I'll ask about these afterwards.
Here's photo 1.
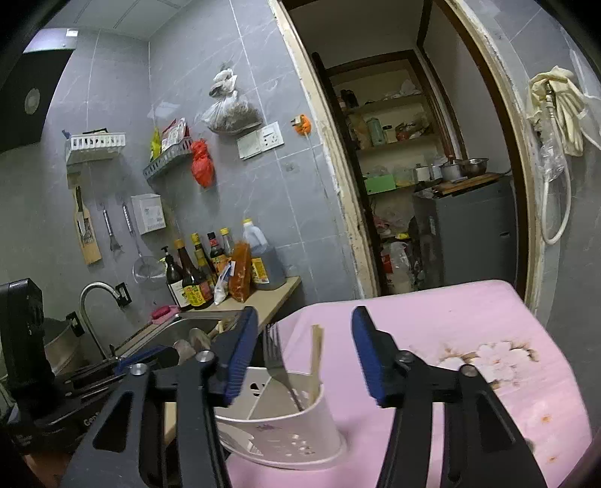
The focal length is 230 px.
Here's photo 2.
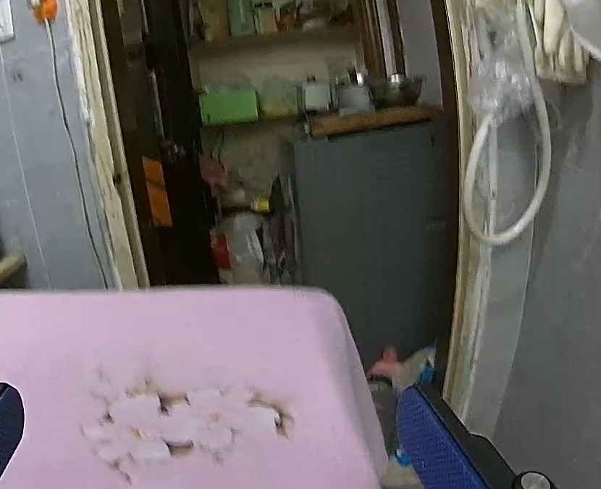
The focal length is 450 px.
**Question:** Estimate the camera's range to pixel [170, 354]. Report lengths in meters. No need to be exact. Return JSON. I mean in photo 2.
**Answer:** {"value_m": 0.46}

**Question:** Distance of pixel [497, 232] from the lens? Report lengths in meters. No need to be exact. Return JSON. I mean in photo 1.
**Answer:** {"value_m": 0.85}

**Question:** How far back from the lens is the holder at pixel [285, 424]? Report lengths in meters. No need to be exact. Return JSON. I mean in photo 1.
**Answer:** {"value_m": 0.16}

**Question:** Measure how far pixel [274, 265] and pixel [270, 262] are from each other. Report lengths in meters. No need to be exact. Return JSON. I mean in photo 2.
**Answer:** {"value_m": 0.02}

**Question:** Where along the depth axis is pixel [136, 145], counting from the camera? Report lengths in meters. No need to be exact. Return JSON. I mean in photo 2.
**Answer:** {"value_m": 0.90}

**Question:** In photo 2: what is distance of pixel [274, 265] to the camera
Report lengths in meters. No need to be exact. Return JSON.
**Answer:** {"value_m": 1.86}

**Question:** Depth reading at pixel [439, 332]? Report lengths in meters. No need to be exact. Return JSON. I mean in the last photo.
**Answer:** {"value_m": 1.07}

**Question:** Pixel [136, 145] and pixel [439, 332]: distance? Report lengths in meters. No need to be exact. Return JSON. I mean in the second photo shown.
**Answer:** {"value_m": 0.84}

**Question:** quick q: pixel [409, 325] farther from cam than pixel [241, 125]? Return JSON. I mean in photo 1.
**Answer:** {"value": false}

